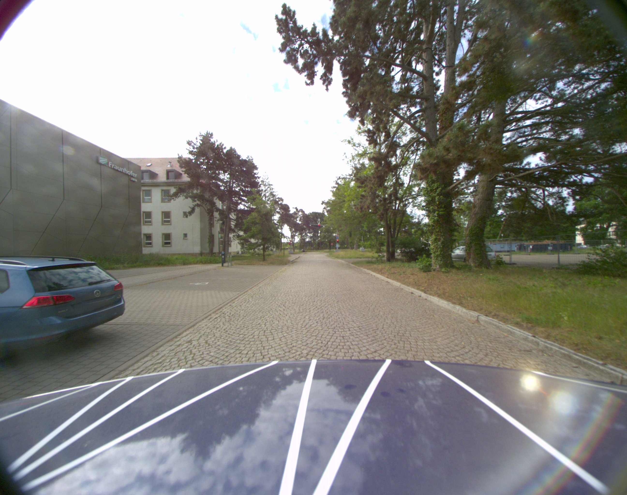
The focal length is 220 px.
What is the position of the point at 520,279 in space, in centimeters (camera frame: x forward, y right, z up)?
(802, 749, -108)

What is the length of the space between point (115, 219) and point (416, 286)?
24.8m

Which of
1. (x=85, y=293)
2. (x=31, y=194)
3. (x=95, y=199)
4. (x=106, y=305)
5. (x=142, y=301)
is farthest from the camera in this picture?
(x=95, y=199)

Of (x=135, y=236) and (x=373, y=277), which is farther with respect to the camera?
(x=135, y=236)

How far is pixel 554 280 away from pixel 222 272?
55.5 feet

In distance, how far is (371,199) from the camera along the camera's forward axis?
1183 centimetres

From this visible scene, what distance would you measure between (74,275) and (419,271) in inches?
445

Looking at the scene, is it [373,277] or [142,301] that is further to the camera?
[373,277]

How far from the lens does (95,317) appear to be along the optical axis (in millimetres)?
3759

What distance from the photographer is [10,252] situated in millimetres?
12762

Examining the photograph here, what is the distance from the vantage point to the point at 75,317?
3488 millimetres

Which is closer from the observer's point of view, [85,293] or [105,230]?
[85,293]

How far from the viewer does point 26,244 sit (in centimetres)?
1348

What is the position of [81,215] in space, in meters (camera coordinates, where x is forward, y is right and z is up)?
(16.77, -17.74, 2.60)

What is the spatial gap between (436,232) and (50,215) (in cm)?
2365

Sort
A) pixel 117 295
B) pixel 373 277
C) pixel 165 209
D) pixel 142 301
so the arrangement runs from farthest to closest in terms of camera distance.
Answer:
1. pixel 165 209
2. pixel 373 277
3. pixel 142 301
4. pixel 117 295

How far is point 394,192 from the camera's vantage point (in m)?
13.3

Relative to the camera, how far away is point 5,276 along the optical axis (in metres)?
3.14

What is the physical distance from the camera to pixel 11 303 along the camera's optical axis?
2.94m

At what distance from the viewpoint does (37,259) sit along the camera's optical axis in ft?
45.8

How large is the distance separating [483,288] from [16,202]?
2406cm

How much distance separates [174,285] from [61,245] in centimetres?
1241

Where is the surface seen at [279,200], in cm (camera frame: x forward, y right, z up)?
(7039, -1133, 1575)
